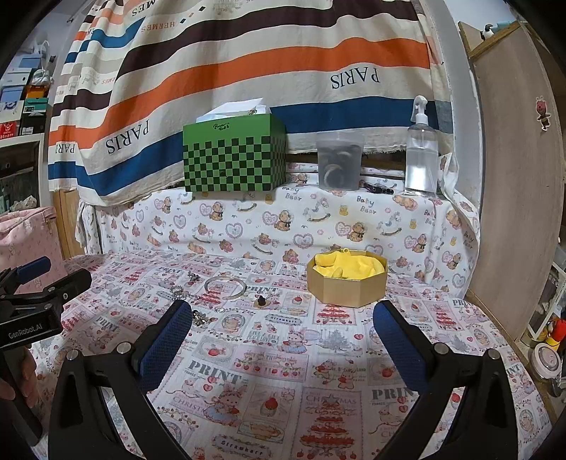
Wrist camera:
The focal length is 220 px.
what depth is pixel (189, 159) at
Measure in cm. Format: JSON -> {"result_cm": 36}
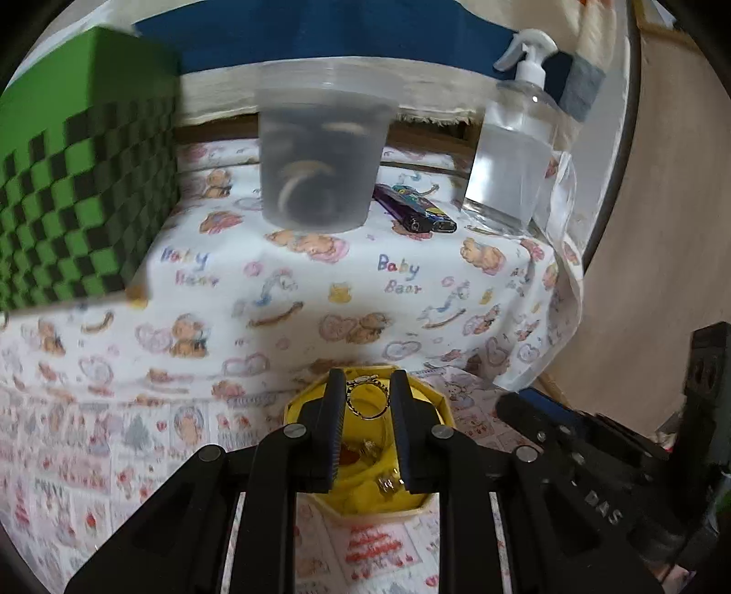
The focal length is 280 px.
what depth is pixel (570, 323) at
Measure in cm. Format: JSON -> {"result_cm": 27}
